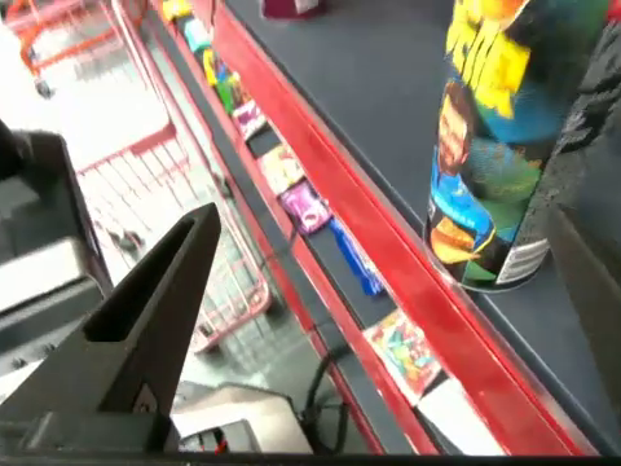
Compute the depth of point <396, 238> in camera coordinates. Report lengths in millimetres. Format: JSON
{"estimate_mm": 266}
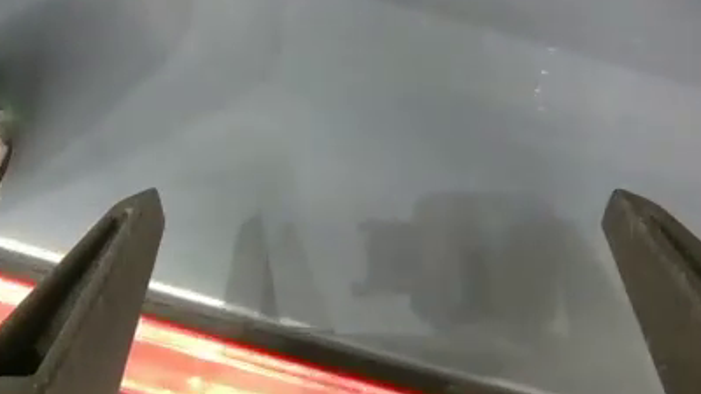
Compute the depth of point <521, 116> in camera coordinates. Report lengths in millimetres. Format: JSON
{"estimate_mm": 228}
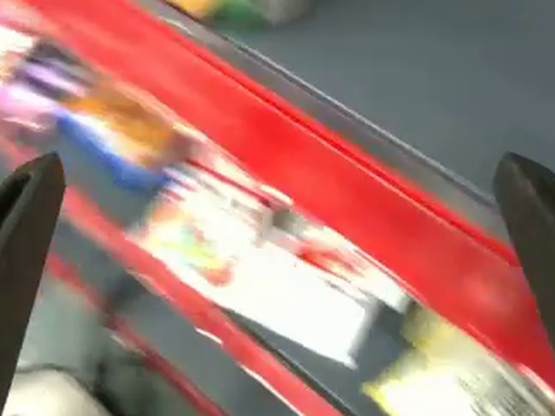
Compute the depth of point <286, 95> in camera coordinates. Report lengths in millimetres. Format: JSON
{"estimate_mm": 229}
